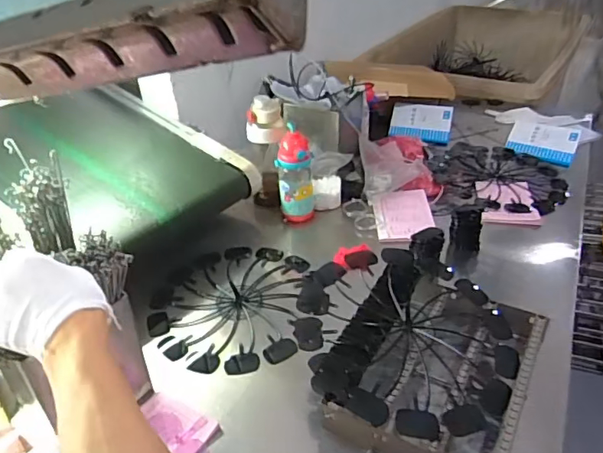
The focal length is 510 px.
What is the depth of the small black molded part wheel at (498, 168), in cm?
129.4
